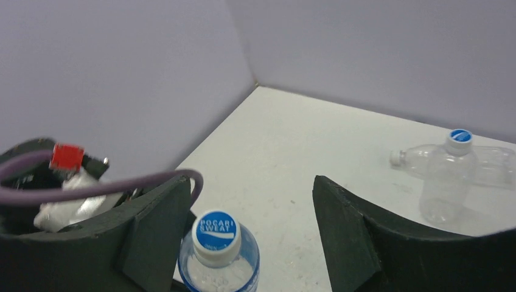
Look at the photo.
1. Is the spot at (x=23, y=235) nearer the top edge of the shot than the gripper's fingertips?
No.
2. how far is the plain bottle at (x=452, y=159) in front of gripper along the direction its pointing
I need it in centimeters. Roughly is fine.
15 centimeters.
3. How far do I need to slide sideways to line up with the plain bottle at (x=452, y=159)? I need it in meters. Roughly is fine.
That's 0.30 meters right.
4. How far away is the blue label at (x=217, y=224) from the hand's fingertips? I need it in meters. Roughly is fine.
0.04 meters, roughly.
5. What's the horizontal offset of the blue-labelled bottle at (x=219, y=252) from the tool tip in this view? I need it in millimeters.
Best guess: 20 millimeters left.
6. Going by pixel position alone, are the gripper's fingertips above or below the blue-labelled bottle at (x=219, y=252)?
The gripper's fingertips appear above the blue-labelled bottle at (x=219, y=252) in the image.
